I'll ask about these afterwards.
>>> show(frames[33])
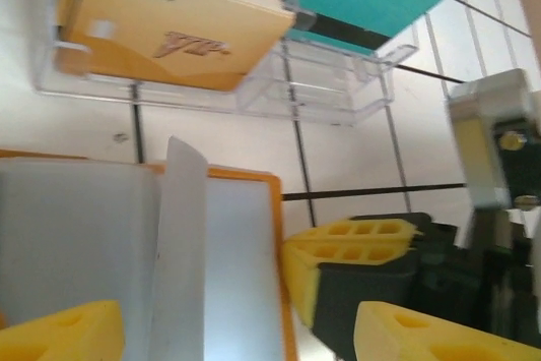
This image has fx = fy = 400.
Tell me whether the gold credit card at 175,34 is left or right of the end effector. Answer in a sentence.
I'm going with left.
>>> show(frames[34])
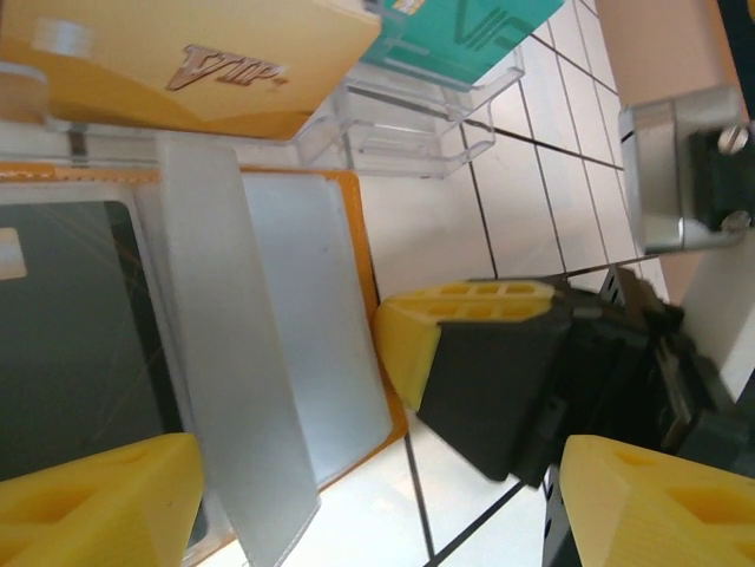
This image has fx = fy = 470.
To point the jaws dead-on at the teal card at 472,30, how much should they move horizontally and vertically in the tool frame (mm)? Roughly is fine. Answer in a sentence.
Correction is 35 mm right and 81 mm up.
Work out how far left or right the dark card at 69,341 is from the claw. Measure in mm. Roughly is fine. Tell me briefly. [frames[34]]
72 mm left or so.
